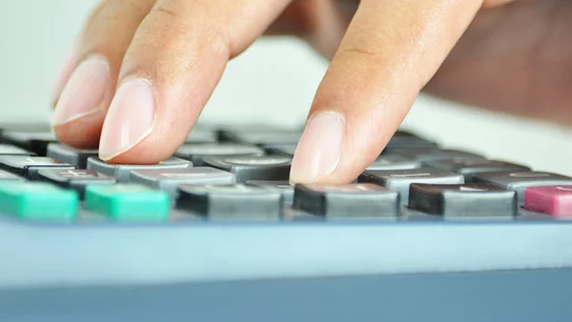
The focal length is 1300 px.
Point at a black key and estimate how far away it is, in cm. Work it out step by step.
Pixel: (230, 201)
Edges: (178, 198), (282, 205)
Apparent span = sqrt((282 - 178)^2 + (205 - 198)^2) = 104 px
True span ≈ 1.4 cm
Depth = focal length * true span / apparent span = 1300 * 1.4 / 104 = 17.5 cm
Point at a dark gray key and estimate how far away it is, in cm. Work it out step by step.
Pixel: (463, 200)
Edges: (410, 197), (516, 203)
Apparent span = sqrt((516 - 410)^2 + (203 - 197)^2) = 106 px
True span ≈ 1.6 cm
Depth = focal length * true span / apparent span = 1300 * 1.6 / 106 = 19.6 cm
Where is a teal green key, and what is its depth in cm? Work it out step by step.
Pixel: (127, 202)
Edges: (85, 198), (169, 206)
Apparent span = sqrt((169 - 85)^2 + (206 - 198)^2) = 84 px
True span ≈ 1.1 cm
Depth = focal length * true span / apparent span = 1300 * 1.1 / 84 = 17.0 cm
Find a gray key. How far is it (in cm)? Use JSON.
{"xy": [524, 180], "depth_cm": 21.4}
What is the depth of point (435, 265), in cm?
17.6
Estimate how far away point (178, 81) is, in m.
0.246
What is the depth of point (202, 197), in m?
0.172
